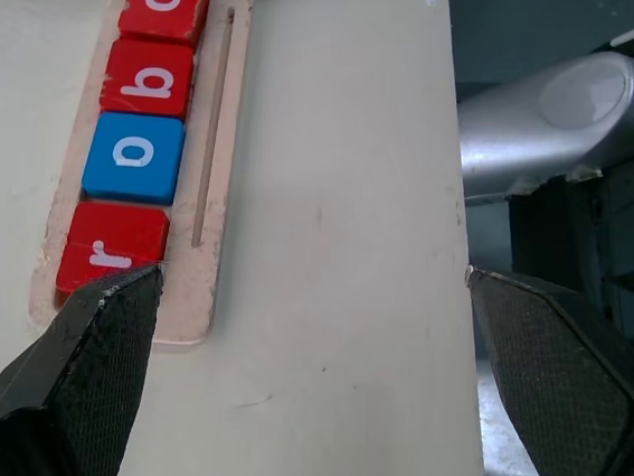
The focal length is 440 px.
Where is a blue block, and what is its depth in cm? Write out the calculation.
Position in the image: (135, 150)
Opposite edges: (89, 153), (179, 162)
Span in pixels = √((179 − 89)² + (162 − 153)²) = 90 px
Actual span ≈ 3.2 cm
Distance = focal length × actual span / span in pixels = 440 × 3.2 / 90 = 15.6 cm
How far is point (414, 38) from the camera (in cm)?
18.9
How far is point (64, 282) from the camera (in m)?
0.139
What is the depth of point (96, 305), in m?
0.072
